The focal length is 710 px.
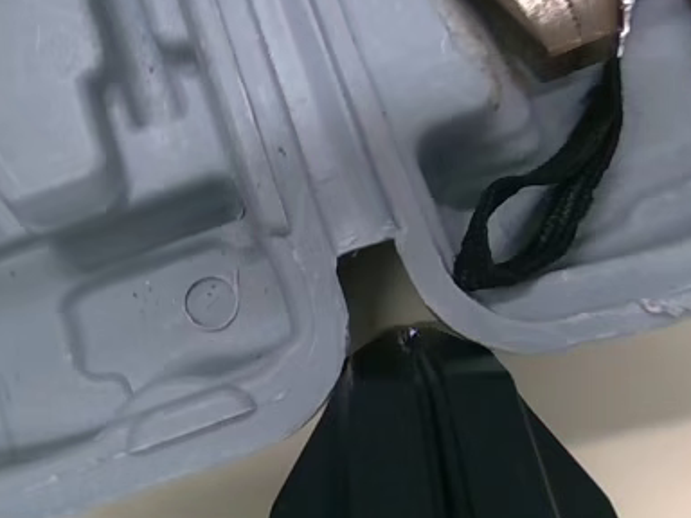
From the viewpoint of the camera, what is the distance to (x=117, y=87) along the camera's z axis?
0.339 feet

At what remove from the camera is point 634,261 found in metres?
0.085

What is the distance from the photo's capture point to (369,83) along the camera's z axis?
93mm

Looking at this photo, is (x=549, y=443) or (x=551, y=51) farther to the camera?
(x=551, y=51)

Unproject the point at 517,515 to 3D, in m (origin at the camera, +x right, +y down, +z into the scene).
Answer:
(0.015, 0.023, 0.061)

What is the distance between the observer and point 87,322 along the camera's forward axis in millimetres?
108

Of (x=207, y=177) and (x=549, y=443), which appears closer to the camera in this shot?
(x=549, y=443)

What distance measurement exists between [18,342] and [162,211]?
0.032 m

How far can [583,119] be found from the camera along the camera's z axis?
0.319 ft

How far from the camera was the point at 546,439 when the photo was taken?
0.070 m

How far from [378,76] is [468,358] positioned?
0.130 feet

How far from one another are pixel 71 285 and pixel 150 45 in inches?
1.52

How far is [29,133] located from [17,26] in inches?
0.68

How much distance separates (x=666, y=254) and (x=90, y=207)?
3.11 inches

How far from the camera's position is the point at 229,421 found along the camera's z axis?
83 mm

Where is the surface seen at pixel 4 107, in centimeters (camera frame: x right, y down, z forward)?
(-4.9, -2.2, 10.1)

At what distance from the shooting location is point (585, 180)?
95 mm

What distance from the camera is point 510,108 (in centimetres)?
9.5

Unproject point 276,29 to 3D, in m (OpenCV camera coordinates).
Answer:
(-0.010, -0.032, 0.098)

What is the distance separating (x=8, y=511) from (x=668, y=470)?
0.092 meters
